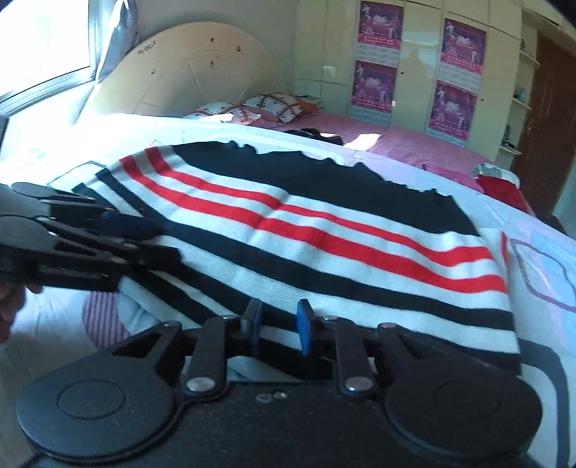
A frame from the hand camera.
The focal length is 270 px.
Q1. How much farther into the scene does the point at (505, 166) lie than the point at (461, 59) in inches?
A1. 19.6 inches

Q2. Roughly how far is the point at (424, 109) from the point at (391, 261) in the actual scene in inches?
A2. 95.6 inches

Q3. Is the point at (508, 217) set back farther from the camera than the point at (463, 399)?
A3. yes

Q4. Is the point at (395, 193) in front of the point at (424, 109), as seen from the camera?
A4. yes

